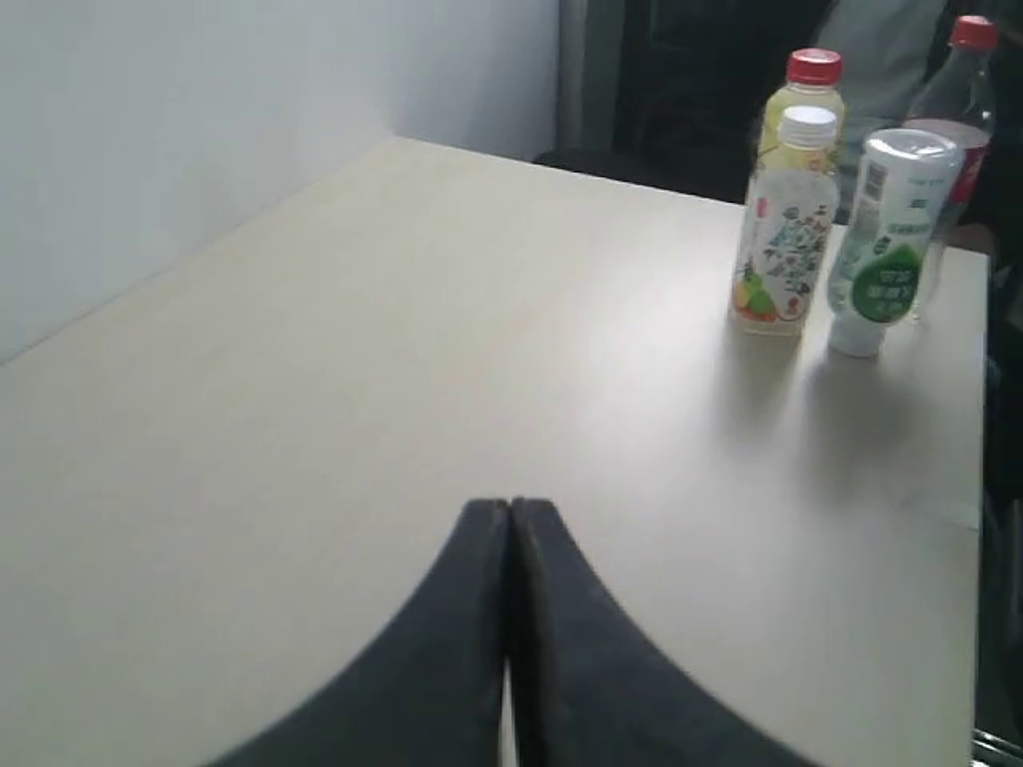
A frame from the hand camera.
Along its longest axis, how long is the green-and-white label at (883, 243), in meters? Round it. -> 0.11 metres
depth of the red cap
Answer in meters. Round it. -> 0.55 metres
From the camera, how far is the table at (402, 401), in meters? Round it. -> 0.61 metres
